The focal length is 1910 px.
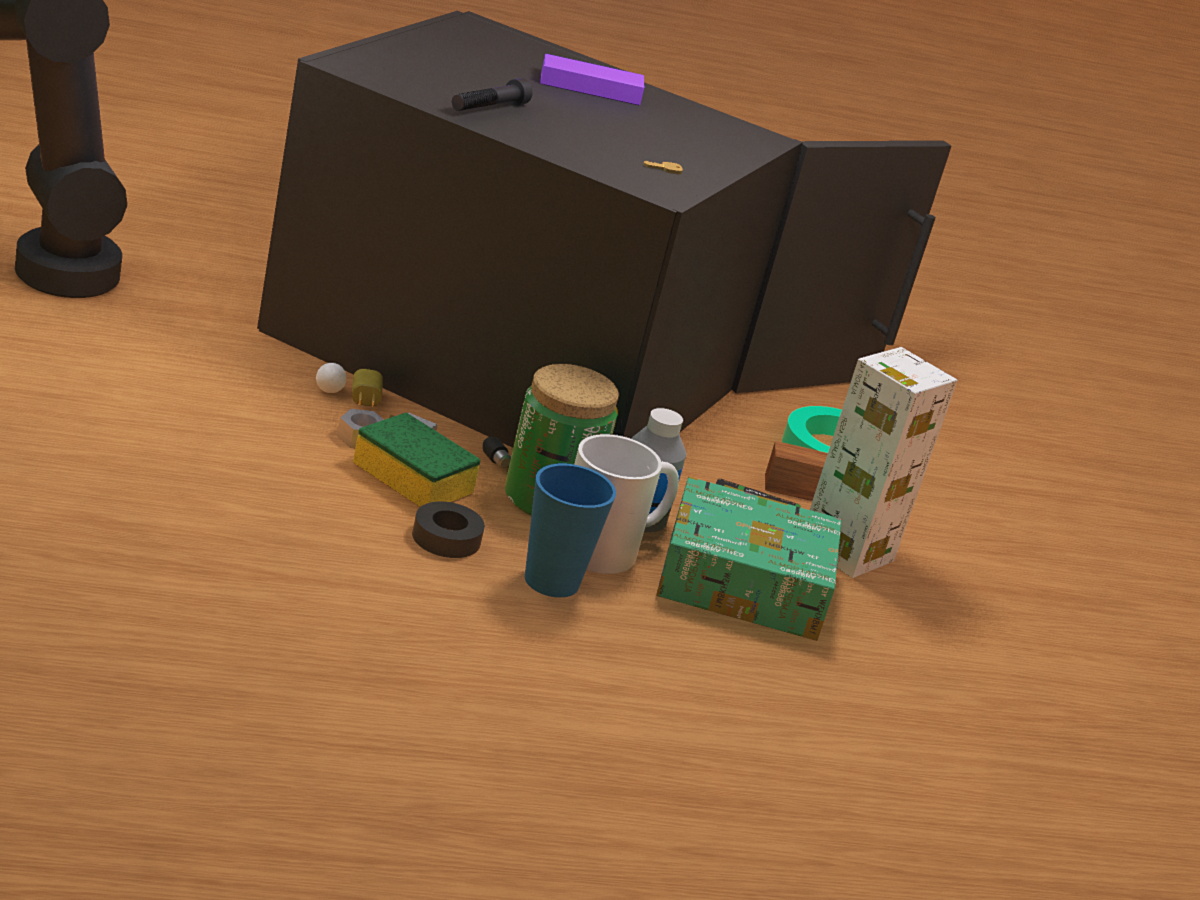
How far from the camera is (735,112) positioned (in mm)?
2910

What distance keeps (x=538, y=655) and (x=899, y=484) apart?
15.74 inches

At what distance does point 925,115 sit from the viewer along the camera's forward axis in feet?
10.228

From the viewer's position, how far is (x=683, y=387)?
1903 mm

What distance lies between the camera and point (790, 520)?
173.1cm

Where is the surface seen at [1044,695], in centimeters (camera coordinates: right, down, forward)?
(39.0, 21.5, 167.8)

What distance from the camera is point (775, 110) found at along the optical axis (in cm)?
296.3

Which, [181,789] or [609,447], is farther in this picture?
[609,447]

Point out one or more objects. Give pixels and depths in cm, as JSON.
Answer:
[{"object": "cup", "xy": [565, 526], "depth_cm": 159.6}, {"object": "sponge", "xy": [416, 460], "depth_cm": 171.3}]

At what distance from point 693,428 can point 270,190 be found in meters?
0.632

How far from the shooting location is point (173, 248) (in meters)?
2.066

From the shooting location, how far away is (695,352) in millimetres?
1891

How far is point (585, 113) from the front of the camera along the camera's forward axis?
6.100 ft

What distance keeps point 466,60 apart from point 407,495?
1.561 ft

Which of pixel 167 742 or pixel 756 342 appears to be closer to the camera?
pixel 167 742

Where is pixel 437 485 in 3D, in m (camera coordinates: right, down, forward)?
(-0.145, 0.032, 1.704)

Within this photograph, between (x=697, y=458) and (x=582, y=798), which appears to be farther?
(x=697, y=458)

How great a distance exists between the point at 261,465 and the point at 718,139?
0.552m
